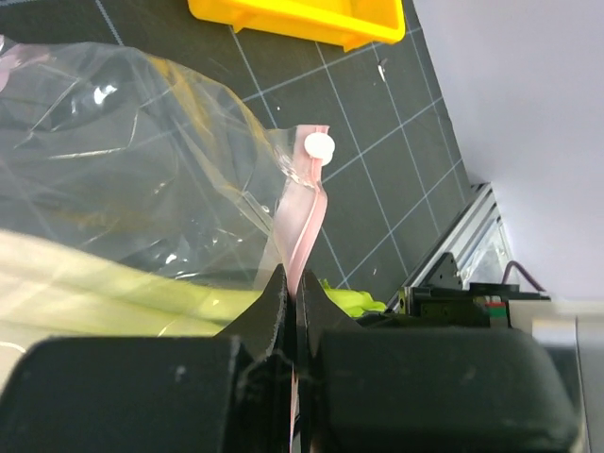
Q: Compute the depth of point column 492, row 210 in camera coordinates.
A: 26.8 in
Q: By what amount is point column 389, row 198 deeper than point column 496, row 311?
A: 13.6 in
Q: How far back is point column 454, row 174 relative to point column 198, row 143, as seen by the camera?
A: 12.7 in
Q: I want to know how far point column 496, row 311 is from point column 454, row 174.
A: 20.2 in
